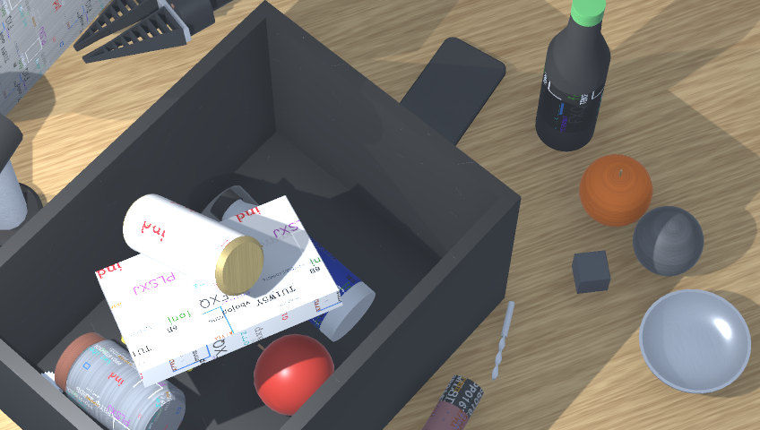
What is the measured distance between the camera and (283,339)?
1.733m

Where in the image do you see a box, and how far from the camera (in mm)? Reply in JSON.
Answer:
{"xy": [210, 319], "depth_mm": 1614}

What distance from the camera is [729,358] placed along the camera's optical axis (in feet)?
5.876

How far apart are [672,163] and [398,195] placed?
29.4 centimetres

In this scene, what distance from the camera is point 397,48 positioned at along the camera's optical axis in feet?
6.382

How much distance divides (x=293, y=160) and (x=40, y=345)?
0.313 metres

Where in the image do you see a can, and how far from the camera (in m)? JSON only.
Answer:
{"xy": [194, 245], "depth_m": 1.588}

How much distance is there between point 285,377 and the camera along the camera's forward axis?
1709mm

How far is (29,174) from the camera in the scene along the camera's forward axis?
188.0cm

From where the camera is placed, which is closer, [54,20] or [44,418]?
[44,418]

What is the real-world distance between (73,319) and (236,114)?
247mm

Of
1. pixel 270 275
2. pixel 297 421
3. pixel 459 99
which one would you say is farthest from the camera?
pixel 459 99

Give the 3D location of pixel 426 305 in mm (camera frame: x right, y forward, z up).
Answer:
(39, 1603, -77)

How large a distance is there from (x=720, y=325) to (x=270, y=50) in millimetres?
500

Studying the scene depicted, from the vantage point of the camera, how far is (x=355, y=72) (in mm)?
1680

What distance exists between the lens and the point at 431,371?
177.5 centimetres

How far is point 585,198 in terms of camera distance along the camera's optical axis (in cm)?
182.5

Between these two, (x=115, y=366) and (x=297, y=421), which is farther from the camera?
(x=115, y=366)

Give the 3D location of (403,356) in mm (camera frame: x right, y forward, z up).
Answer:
(21, 1652, -123)
